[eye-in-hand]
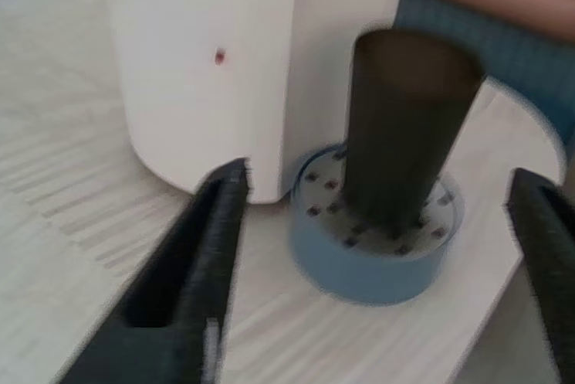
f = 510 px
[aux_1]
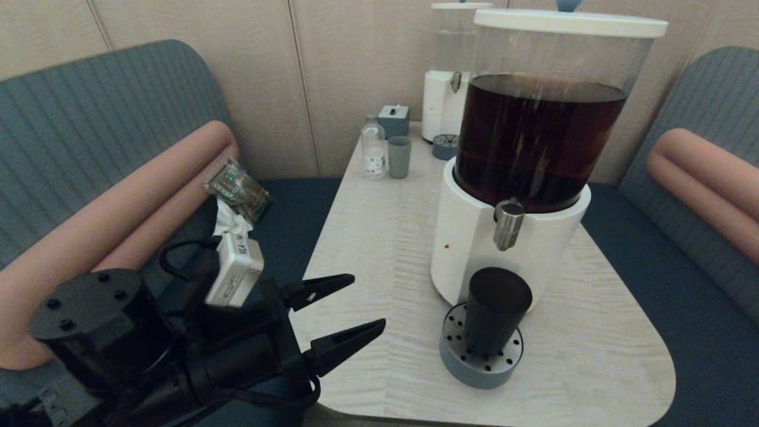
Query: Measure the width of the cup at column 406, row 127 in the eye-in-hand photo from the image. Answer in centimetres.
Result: 6 centimeters
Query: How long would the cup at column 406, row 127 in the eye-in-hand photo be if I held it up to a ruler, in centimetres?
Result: 12 centimeters
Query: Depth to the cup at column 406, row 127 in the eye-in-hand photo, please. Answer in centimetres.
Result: 28 centimeters
